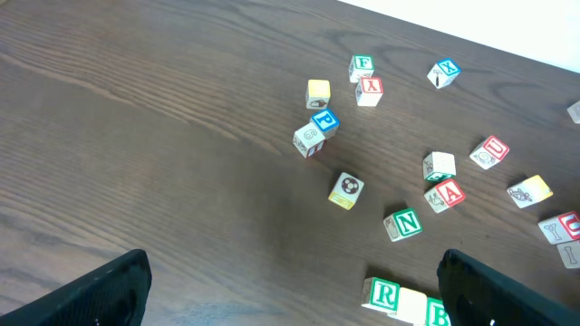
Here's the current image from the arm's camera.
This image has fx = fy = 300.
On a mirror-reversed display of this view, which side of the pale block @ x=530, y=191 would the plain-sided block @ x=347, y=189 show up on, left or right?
Right
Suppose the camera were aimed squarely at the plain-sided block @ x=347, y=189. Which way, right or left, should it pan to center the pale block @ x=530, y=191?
Right
